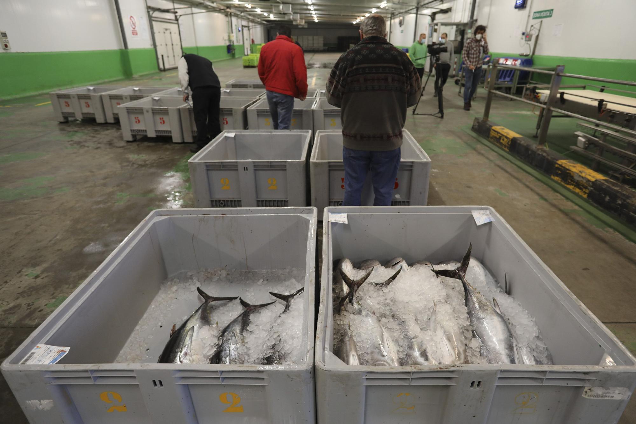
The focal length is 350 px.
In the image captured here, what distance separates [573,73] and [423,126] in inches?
192

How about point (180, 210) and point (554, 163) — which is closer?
point (180, 210)

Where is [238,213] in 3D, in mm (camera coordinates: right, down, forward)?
(-498, 12, 2148)

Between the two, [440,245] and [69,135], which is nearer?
[440,245]

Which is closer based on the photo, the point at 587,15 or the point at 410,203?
the point at 410,203

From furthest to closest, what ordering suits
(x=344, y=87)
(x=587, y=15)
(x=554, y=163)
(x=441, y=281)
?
(x=587, y=15), (x=554, y=163), (x=344, y=87), (x=441, y=281)

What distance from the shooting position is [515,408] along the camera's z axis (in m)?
1.14

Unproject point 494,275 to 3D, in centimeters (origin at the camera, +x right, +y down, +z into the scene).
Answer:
(105, 38, 205)

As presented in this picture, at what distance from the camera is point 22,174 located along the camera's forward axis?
4.88 metres

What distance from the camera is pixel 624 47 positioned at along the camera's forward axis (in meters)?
7.26

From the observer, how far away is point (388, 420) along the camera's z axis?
1.17 meters

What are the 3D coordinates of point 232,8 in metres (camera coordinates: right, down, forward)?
(-5.35, -12.79, 21.70)

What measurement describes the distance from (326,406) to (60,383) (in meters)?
0.85

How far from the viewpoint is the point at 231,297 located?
6.75ft

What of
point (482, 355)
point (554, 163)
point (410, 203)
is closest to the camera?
point (482, 355)

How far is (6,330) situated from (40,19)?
11803 millimetres

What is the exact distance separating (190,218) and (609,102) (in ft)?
17.9

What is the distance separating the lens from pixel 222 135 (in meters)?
3.89

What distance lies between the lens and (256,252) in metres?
2.27

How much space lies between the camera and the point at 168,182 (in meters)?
4.59

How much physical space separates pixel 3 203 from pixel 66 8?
1021 cm

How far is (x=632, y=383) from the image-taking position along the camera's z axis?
3.48 ft

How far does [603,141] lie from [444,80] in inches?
172
